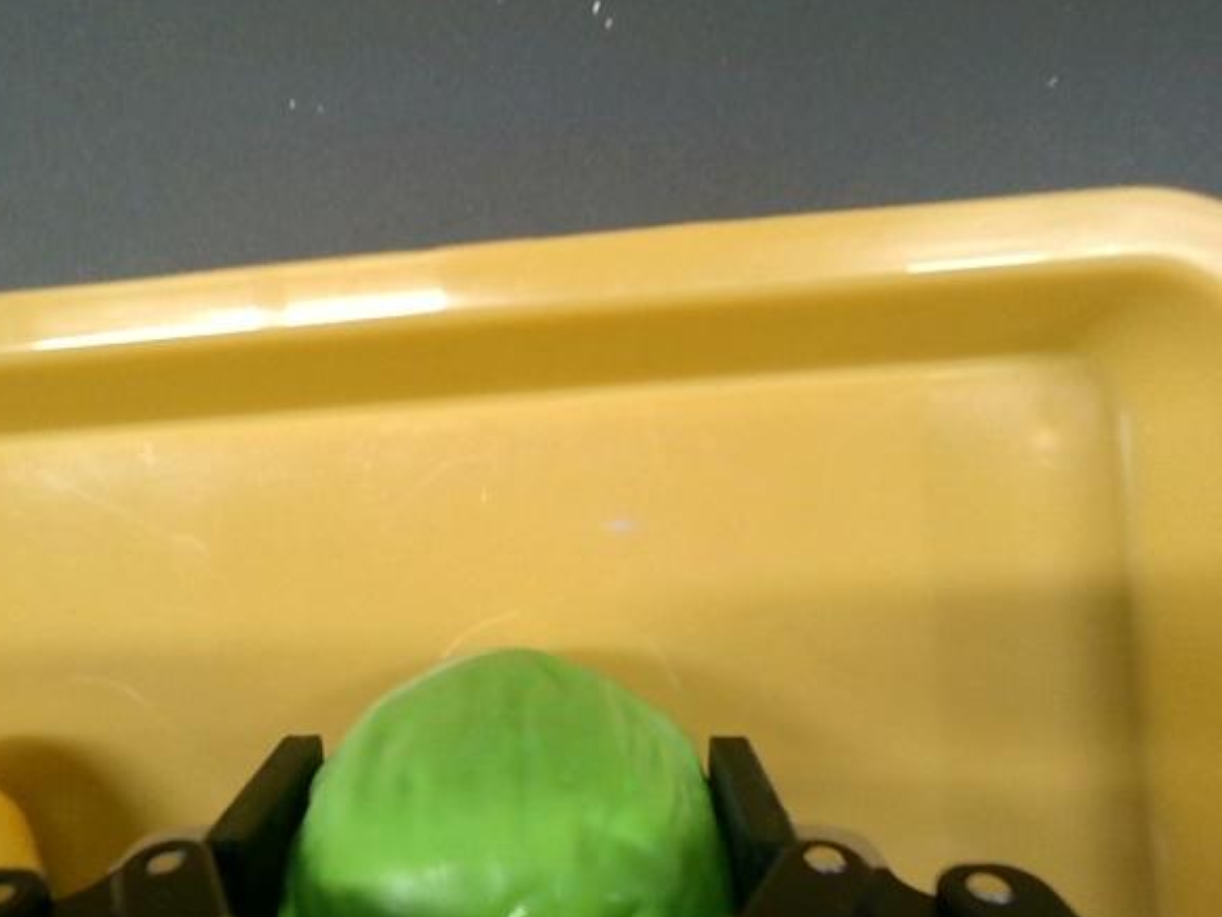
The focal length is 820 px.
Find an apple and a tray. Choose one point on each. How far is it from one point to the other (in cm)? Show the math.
Apple: pixel (502, 833), depth ≈ 11.1 cm
Tray: pixel (569, 340), depth ≈ 15.7 cm
Offset across the image ≈ 7.6 cm
Depth offset = 15.7 - 11.1 = 4.6 cm
Total distance = √(offset across the image² + depth offset²) = √(7.6² + 4.6²) = 8.9 cm
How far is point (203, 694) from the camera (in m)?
0.18
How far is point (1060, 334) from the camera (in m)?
0.16
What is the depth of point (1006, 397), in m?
0.17
